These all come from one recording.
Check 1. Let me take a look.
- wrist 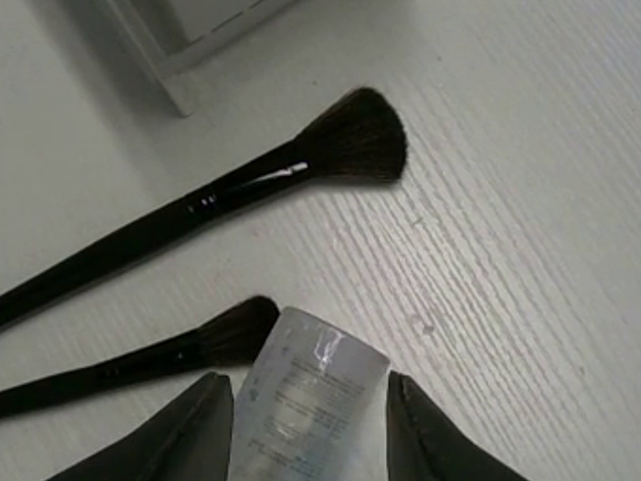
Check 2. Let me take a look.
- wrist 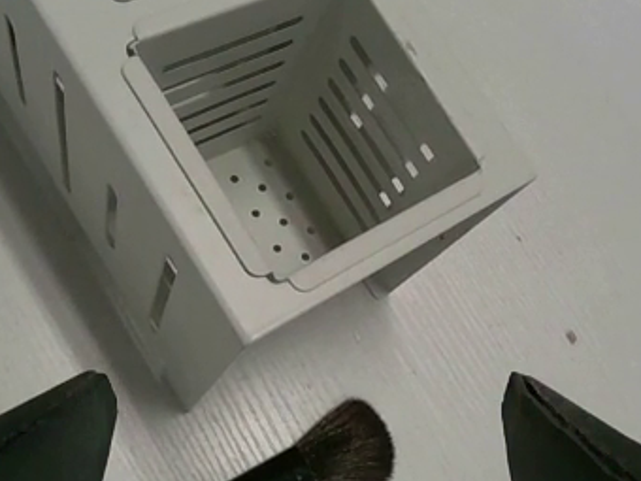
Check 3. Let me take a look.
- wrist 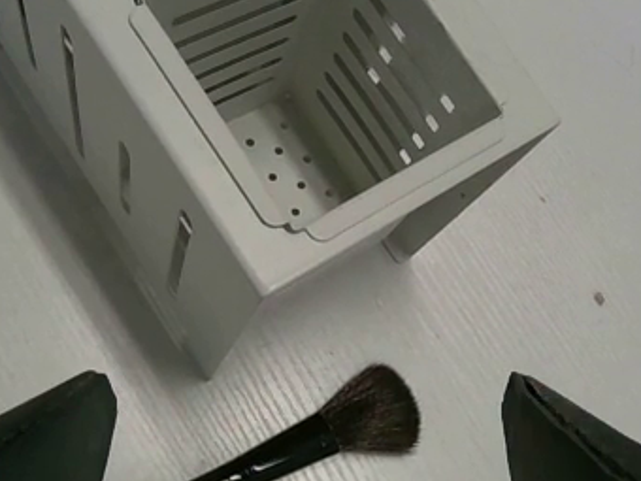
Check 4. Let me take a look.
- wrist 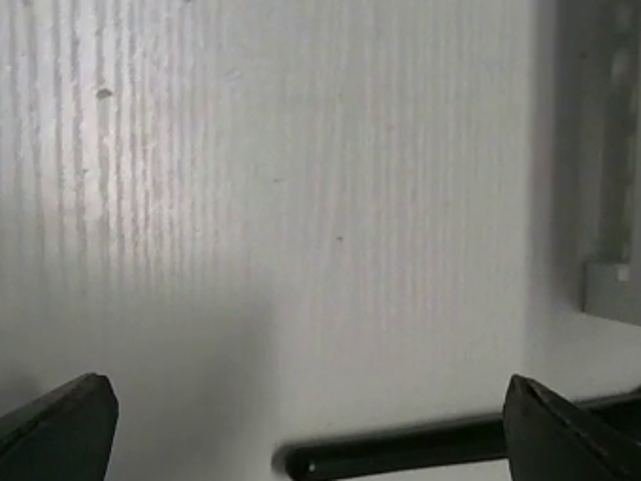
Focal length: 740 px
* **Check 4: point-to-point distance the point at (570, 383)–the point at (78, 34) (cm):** 19.6
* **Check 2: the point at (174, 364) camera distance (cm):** 27.1
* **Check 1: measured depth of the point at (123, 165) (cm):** 29.7
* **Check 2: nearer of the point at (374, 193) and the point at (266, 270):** point at (266, 270)
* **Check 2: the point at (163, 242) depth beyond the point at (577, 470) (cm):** 10.1
